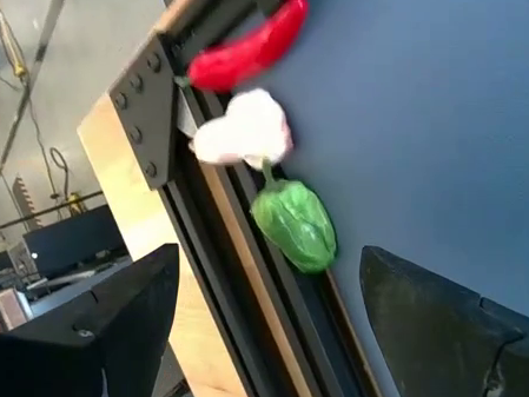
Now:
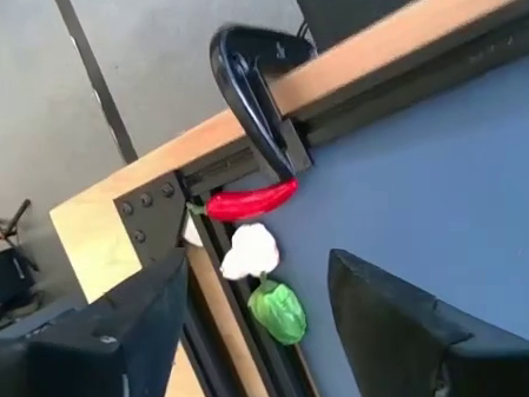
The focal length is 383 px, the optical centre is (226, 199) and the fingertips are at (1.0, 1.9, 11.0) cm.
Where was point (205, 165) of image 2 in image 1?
[193, 17]
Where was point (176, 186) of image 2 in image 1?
[161, 56]
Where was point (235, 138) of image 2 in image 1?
out of view
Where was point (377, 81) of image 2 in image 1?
out of view
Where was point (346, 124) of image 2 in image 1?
out of view
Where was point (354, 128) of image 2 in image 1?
out of view
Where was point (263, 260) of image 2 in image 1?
[263, 140]
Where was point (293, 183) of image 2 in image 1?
[299, 0]
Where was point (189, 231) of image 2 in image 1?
[184, 119]
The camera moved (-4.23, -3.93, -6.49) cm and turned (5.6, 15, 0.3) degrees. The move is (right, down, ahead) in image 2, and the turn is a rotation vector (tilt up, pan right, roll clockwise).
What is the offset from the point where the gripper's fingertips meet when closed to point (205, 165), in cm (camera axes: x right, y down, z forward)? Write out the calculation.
In image 1: (193, 17)
Lens distortion: small
Corrected for the turn = (193, 17) rotated by (-5.6, -15, -0.3) degrees = (90, 53)
Shift in x = 90 - 205 = -115 px
Pixels from centre = 90 - 226 = -136 px
Depth = (focal length × move right - pixels from centre × move ahead) / shift = (383 × (-4.23) - (-136) × (-6.49)) / (-115) = (-1620.09 - 882.64) / (-115) = -2502.73 / (-115) = 21.8 cm
Right of the camera = (x - centre x) × depth / focal length = (205 - 226) × 21.8 / 383 = -1.2 cm
Down from the camera = (y - centre y) × depth / focal length = (165 - 199) × 21.8 / 383 = -1.9 cm
Offset = (right, down, depth) - fingertips = (-1.2, -1.9, 21.8) - (1.0, 1.9, 11.0) = (-2.2, -3.8, 10.8) cm
Between the fingers? no
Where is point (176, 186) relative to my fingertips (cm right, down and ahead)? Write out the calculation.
In image 1: (161, 56)
Lens distortion: small
Corrected for the turn = (161, 56) rotated by (-5.6, -15, -0.3) degrees = (54, 88)
Shift in x = 54 - 176 = -122 px
Pixels from centre = 54 - 226 = -172 px
Depth = (focal length × move right - pixels from centre × move ahead) / shift = (383 × (-4.23) - (-172) × (-6.49)) / (-122) = (-1620.09 - 1116.28) / (-122) = -2736.37 / (-122) = 22.4 cm
Right of the camera = (x - centre x) × depth / focal length = (176 - 226) × 22.4 / 383 = -2.9 cm
Down from the camera = (y - centre y) × depth / focal length = (186 - 199) × 22.4 / 383 = -0.8 cm
Offset = (right, down, depth) - fingertips = (-2.9, -0.8, 22.4) - (1.0, 1.9, 11.0) = (-3.9, -2.7, 11.4) cm
Between the fingers? no
